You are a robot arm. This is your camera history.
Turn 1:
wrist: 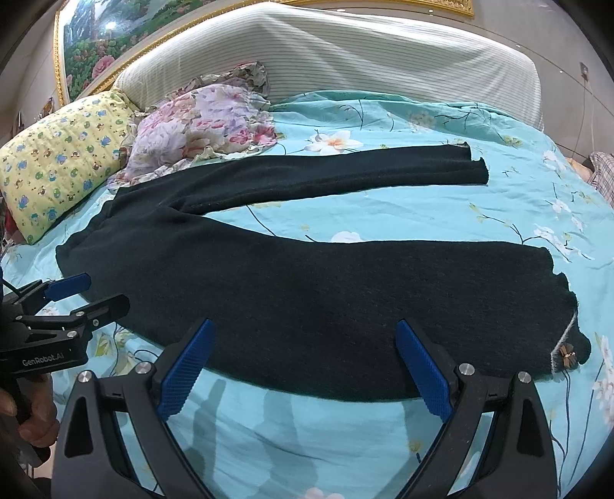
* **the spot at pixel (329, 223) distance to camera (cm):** 23.0
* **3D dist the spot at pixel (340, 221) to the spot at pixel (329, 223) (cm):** 1.1
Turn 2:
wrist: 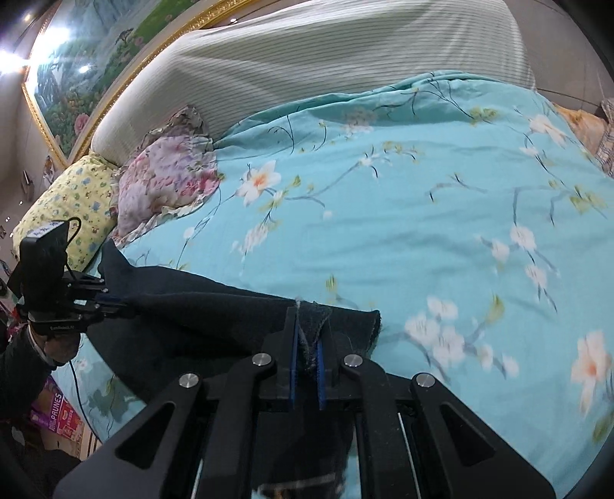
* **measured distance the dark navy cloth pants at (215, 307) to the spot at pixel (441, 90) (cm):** 48.9
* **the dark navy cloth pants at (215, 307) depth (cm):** 15.3
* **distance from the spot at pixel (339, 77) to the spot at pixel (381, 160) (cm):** 26.9
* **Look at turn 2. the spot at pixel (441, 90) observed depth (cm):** 30.7
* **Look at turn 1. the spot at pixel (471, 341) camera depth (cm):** 10.1
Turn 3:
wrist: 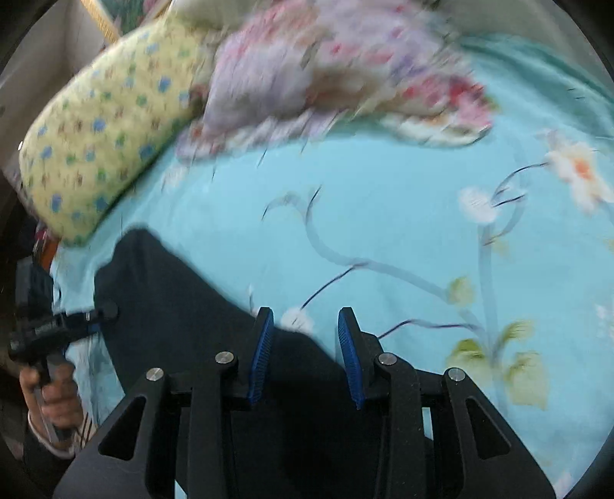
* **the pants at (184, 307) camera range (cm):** 17.1
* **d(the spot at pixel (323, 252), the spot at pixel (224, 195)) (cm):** 15.1
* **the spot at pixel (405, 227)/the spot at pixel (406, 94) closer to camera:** spot at pixel (405, 227)
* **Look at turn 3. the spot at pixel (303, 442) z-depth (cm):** 9.7
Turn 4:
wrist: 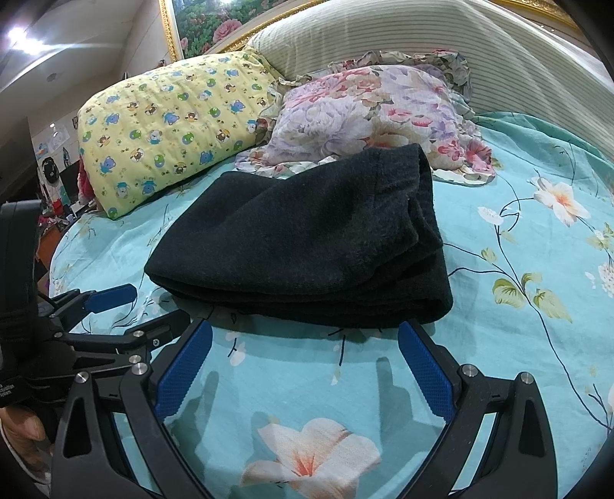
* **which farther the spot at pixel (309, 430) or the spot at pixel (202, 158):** spot at pixel (202, 158)
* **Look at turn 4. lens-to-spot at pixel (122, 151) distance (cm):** 32.3
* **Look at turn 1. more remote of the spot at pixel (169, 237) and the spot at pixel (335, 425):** spot at pixel (169, 237)
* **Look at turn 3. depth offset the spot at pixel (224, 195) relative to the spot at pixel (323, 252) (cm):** 8.5
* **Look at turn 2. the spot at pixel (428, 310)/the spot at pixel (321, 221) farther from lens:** spot at pixel (321, 221)
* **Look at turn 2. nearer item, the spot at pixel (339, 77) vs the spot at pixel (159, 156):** spot at pixel (339, 77)
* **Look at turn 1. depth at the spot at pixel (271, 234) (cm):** 23.5
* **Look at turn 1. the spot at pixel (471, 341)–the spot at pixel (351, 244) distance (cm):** 11.6
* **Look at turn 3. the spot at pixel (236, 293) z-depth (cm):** 18.3
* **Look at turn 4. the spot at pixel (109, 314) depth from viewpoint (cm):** 20.3
